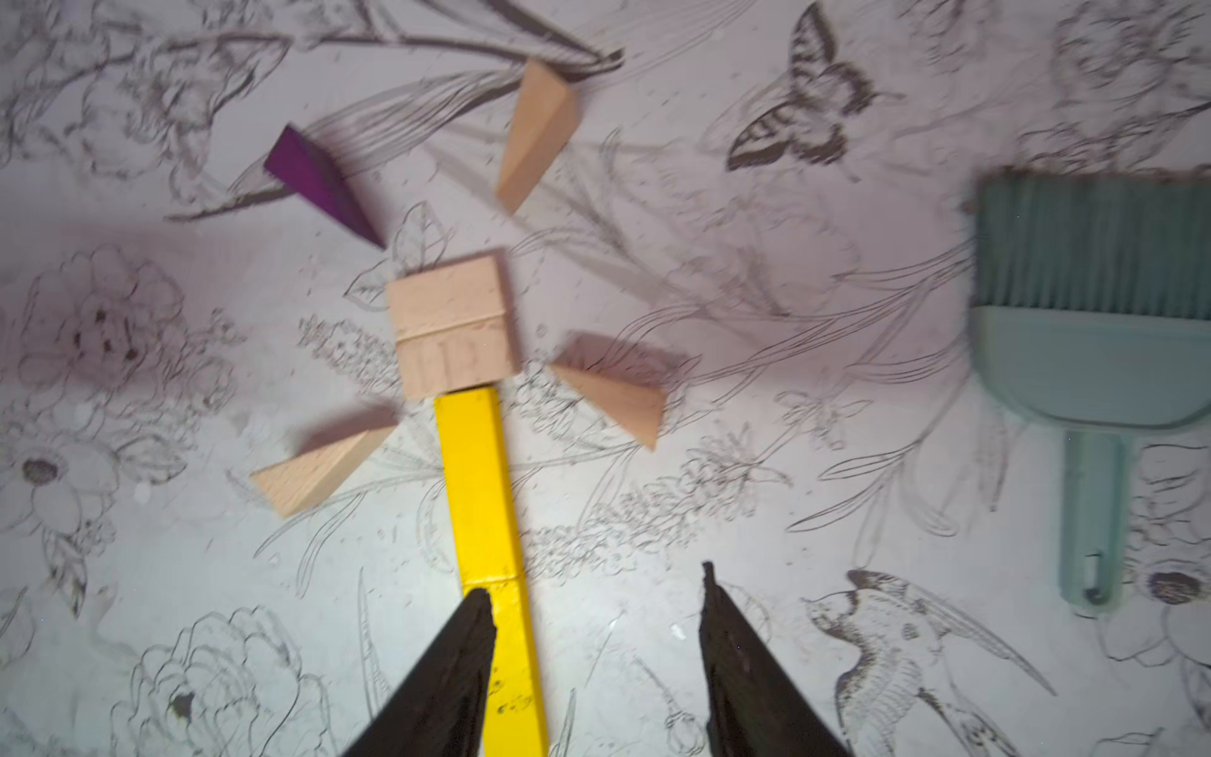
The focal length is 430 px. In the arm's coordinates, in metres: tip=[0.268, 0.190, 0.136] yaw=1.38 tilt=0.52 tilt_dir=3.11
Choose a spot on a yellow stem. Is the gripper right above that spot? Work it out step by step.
Yellow stem: pixel (482, 485)
Going straight down, the gripper lands at: (619, 486)
Gap right in the picture ~ -0.070 m
Gap up in the picture ~ 0.002 m
Picture right, in the arm's axes = (cos(yaw), sin(yaw)) = (cos(1.38), sin(1.38)) = (0.190, 0.982)
Picture up, in the arm's axes = (-sin(yaw), cos(yaw)) = (-0.982, 0.190)
Move = gap right * picture right + gap up * picture up = -0.070 * (0.190, 0.982) + 0.002 * (-0.982, 0.190) = (-0.015, -0.068) m
Target = tip + move = (0.268, 0.190) + (-0.015, -0.068) = (0.253, 0.122) m
Length of the move = sqrt((-0.015)**2 + (-0.068)**2) = 0.070 m
Lined up (within 0.02 m)? 0.070 >= 0.02, so no
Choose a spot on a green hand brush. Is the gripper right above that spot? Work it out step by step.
Green hand brush: pixel (1088, 313)
Going straight down, the gripper lands at: (619, 486)
Gap right in the picture ~ 0.223 m
Gap up in the picture ~ 0.084 m
Picture right, in the arm's axes = (cos(yaw), sin(yaw)) = (cos(1.38), sin(1.38)) = (0.190, 0.982)
Picture up, in the arm's axes = (-sin(yaw), cos(yaw)) = (-0.982, 0.190)
Move = gap right * picture right + gap up * picture up = 0.223 * (0.190, 0.982) + 0.084 * (-0.982, 0.190) = (-0.040, 0.235) m
Target = tip + move = (0.268, 0.190) + (-0.040, 0.235) = (0.228, 0.425) m
Length of the move = sqrt((-0.040)**2 + 0.235**2) = 0.238 m
Lined up (within 0.02 m)? 0.238 >= 0.02, so no
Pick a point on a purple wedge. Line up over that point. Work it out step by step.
Purple wedge: pixel (323, 183)
Going straight down, the gripper lands at: (619, 486)
Gap right in the picture ~ -0.145 m
Gap up in the picture ~ 0.140 m
Picture right, in the arm's axes = (cos(yaw), sin(yaw)) = (cos(1.38), sin(1.38)) = (0.190, 0.982)
Picture up, in the arm's axes = (-sin(yaw), cos(yaw)) = (-0.982, 0.190)
Move = gap right * picture right + gap up * picture up = -0.145 * (0.190, 0.982) + 0.140 * (-0.982, 0.190) = (-0.165, -0.116) m
Target = tip + move = (0.268, 0.190) + (-0.165, -0.116) = (0.103, 0.074) m
Length of the move = sqrt((-0.165)**2 + (-0.116)**2) = 0.202 m
Lined up already (within 0.02 m)? 0.202 >= 0.02, so no
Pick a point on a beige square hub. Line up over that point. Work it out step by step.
Beige square hub: pixel (453, 323)
Going straight down, the gripper lands at: (619, 486)
Gap right in the picture ~ -0.085 m
Gap up in the picture ~ 0.078 m
Picture right, in the arm's axes = (cos(yaw), sin(yaw)) = (cos(1.38), sin(1.38)) = (0.190, 0.982)
Picture up, in the arm's axes = (-sin(yaw), cos(yaw)) = (-0.982, 0.190)
Move = gap right * picture right + gap up * picture up = -0.085 * (0.190, 0.982) + 0.078 * (-0.982, 0.190) = (-0.093, -0.069) m
Target = tip + move = (0.268, 0.190) + (-0.093, -0.069) = (0.175, 0.121) m
Length of the move = sqrt((-0.093)**2 + (-0.069)**2) = 0.116 m
Lined up already (within 0.02 m)? 0.116 >= 0.02, so no
